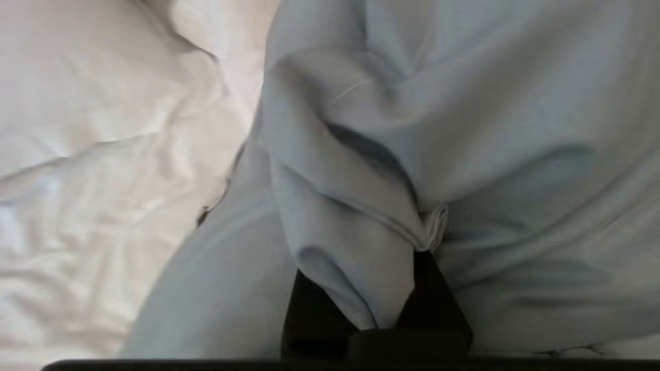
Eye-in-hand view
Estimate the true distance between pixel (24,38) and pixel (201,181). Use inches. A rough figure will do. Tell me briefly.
Roughly 11 in.
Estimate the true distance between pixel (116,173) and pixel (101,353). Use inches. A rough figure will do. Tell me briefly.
Roughly 9 in.
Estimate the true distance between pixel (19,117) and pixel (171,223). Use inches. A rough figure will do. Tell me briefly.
Roughly 10 in.
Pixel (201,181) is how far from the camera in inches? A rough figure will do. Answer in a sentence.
The depth is 17 in.
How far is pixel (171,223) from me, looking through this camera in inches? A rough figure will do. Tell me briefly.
16 in from the camera.
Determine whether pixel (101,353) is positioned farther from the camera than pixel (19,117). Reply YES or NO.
NO
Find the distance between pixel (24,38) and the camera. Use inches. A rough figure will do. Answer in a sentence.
It's roughly 16 in from the lens.
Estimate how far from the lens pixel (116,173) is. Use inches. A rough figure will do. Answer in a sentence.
Its depth is about 18 in.
